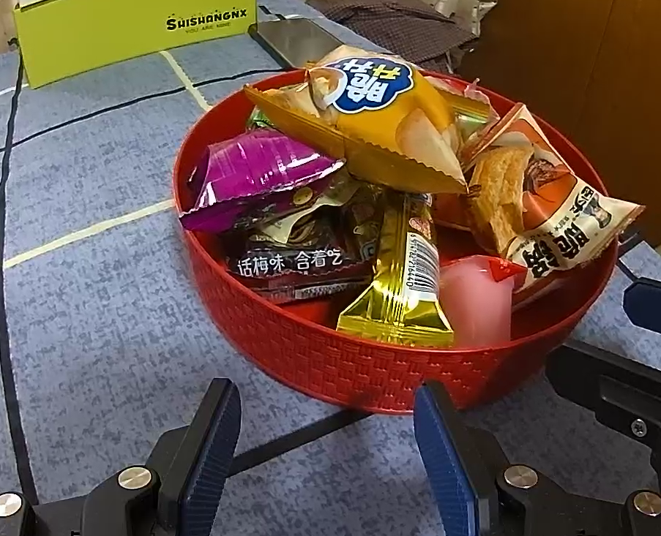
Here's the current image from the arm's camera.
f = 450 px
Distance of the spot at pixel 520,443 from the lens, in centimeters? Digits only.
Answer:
16.5
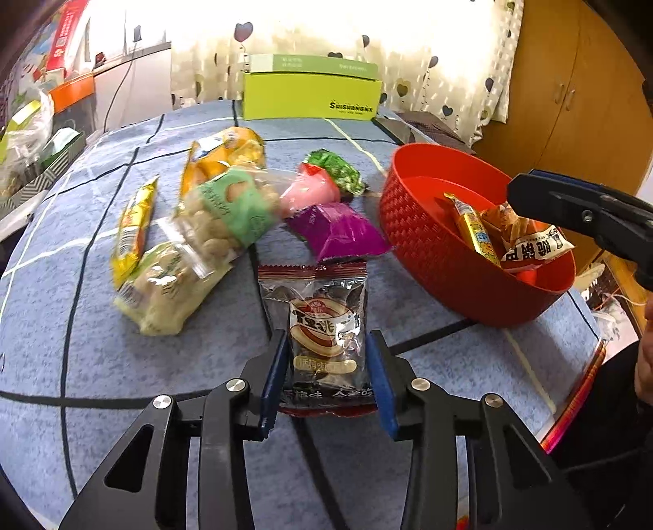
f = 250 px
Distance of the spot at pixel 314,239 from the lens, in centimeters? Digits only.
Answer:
17.5
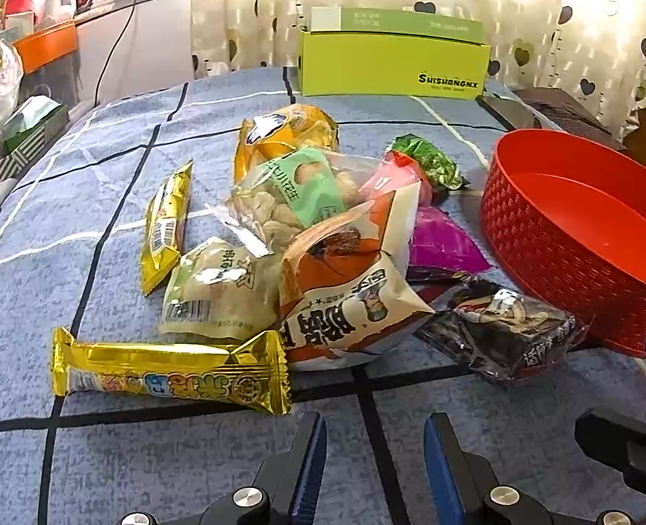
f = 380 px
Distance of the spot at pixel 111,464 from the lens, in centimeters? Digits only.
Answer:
13.5
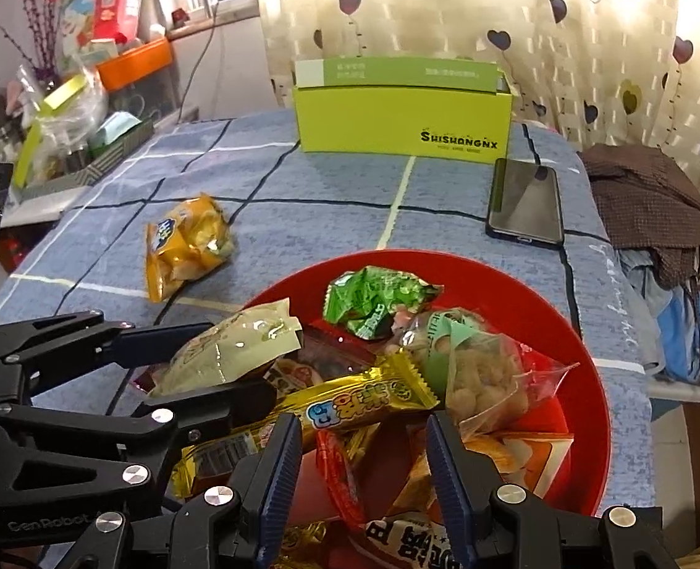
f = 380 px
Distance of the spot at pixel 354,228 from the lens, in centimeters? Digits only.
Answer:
35.5
